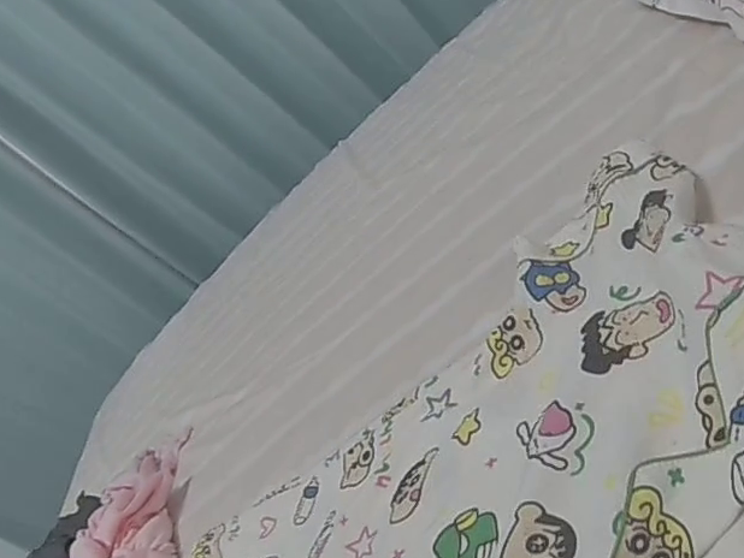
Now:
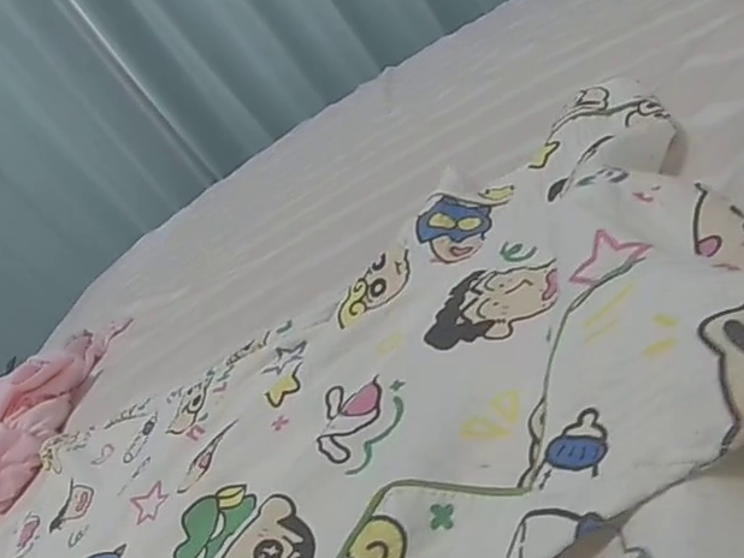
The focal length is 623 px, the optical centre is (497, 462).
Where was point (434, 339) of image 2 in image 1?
[590, 368]
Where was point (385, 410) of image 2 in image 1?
[579, 425]
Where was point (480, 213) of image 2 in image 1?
[564, 267]
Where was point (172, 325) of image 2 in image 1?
[260, 420]
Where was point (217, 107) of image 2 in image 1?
[176, 215]
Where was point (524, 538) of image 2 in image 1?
[740, 470]
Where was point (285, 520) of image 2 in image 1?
[540, 518]
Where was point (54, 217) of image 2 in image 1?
[38, 355]
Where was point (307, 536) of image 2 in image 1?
[563, 524]
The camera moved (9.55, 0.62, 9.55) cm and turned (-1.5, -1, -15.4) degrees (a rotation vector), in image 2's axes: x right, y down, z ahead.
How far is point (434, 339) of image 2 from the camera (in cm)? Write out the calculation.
Match in image 1: (590, 368)
Lens distortion: small
Corrected for the turn = (590, 368) rotated by (1.5, 1, 15.4) degrees = (625, 381)
Shift in x = 625 - 434 = 191 px
Pixels from centre = 625 - 497 = 128 px
Depth = (focal length · move right - pixels from centre · move ahead) / shift = (623 · 9.55 - 128 · 9.55) / 191 = (5949.65 - 1222.4) / 191 = 4727.25 / 191 = 24.8 cm
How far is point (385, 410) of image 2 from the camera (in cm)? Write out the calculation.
Match in image 1: (579, 425)
Lens distortion: small
Corrected for the turn = (579, 425) rotated by (1.5, 1, 15.4) degrees = (599, 433)
Shift in x = 599 - 385 = 214 px
Pixels from centre = 599 - 497 = 102 px
Depth = (focal length · move right - pixels from centre · move ahead) / shift = (623 · 9.55 - 102 · 9.55) / 214 = (5949.65 - 974.1) / 214 = 4975.55 / 214 = 23.3 cm
